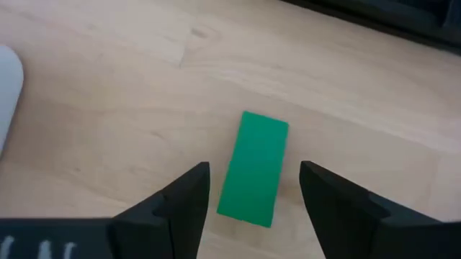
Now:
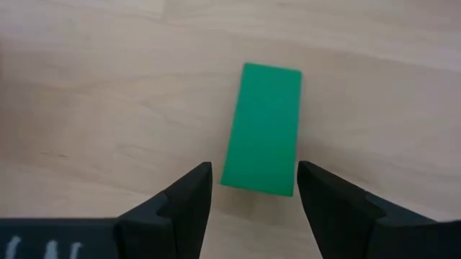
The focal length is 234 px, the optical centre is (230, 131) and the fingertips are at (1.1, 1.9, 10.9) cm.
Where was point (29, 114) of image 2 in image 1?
[48, 128]
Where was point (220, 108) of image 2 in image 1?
[218, 146]
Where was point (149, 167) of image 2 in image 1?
[151, 187]
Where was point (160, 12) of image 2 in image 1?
[178, 58]
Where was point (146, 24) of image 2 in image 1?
[165, 66]
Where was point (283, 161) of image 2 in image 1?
[267, 196]
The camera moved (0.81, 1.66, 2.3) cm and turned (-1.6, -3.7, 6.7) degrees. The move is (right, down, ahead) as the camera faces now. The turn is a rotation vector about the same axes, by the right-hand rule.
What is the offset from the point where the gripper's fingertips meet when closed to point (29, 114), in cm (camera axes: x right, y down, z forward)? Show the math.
Same point in image 1: (48, 128)
Lens distortion: small
Corrected for the turn = (48, 128) rotated by (1.6, 3.7, -6.7) degrees = (72, 141)
Parallax in x = 72 - 29 = 43 px
Pixels from centre = 72 - 230 = -158 px
Depth = (focal length * move right - pixels from centre * move ahead) / parallax = (234 * 0.81 - (-158) * 2.3) / 43 = (189.54 - (-363.4)) / 43 = 552.94 / 43 = 12.9 cm
Right of the camera ≈ -11.3 cm
Down from the camera ≈ -0.9 cm
Offset = (right, down, depth) - fingertips = (-11.3, -0.9, 12.9) - (1.1, 1.9, 10.9) = (-12.4, -2.8, 2.0) cm
Between the fingers? no
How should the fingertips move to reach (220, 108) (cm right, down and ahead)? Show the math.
Same point in image 1: (218, 146)
Lens distortion: small
Corrected for the turn = (218, 146) rotated by (1.6, 3.7, -6.7) degrees = (235, 140)
Parallax in y = 140 - 108 = 32 px
Pixels from centre = 140 - 131 = 9 px
Depth = (focal length * move down - pixels from centre * move ahead) / parallax = (234 * 1.66 - 9 * 2.3) / 32 = (388.44 - 20.7) / 32 = 367.74 / 32 = 11.5 cm
Right of the camera = (x - centre x) * depth / focal length = (220 - 230) * 11.5 / 234 = -0.5 cm
Down from the camera = (y - centre y) * depth / focal length = (108 - 131) * 11.5 / 234 = -1.1 cm
Offset = (right, down, depth) - fingertips = (-0.5, -1.1, 11.5) - (1.1, 1.9, 10.9) = (-1.6, -3.0, 0.6) cm
Between the fingers? no
